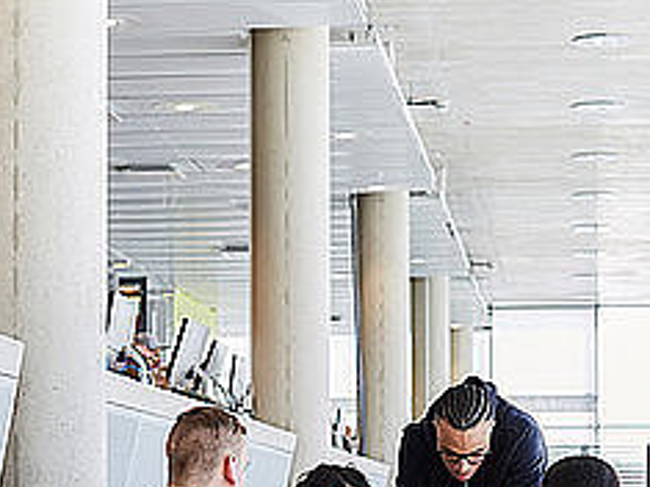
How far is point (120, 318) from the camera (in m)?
9.305
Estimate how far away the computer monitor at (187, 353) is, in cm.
1107.0
